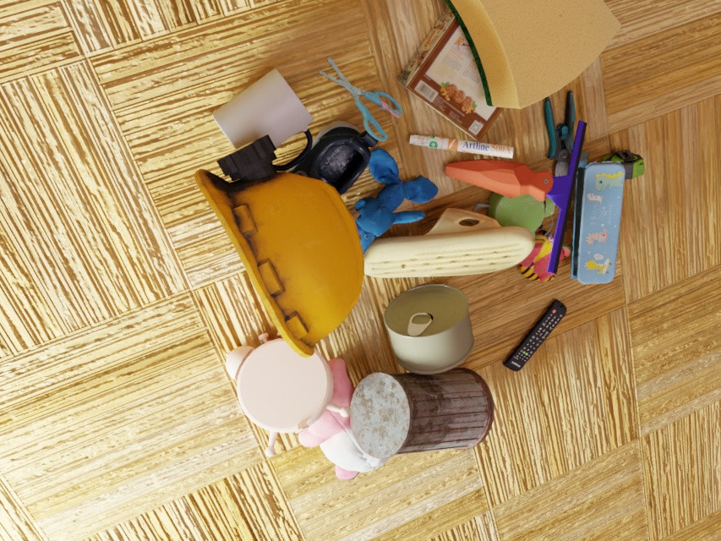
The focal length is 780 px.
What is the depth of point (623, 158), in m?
1.194
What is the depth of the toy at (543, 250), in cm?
123.5
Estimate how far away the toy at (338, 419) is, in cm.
120.9
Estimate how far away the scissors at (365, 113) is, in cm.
100.0
